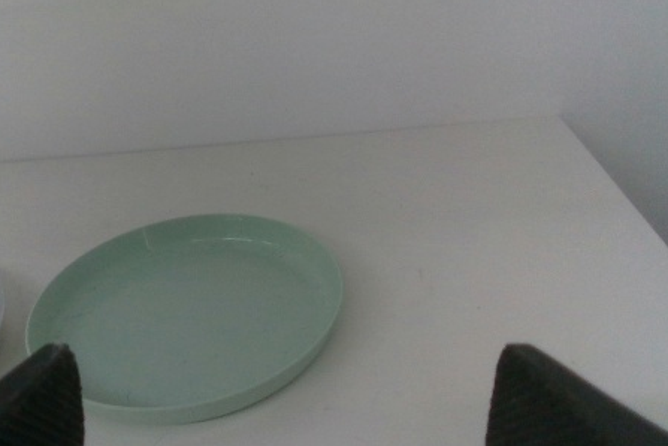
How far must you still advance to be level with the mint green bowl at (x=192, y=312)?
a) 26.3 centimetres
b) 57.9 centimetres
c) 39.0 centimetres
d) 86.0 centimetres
a

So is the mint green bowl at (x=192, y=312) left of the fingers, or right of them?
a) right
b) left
b

